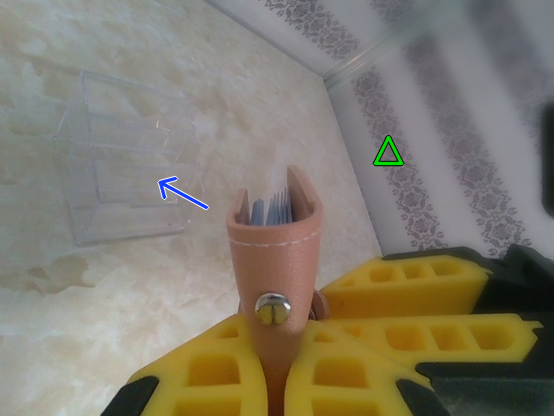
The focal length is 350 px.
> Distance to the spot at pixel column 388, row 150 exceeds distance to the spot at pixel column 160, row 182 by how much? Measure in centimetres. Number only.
44.7
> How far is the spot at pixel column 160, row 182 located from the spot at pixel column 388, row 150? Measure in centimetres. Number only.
59.0
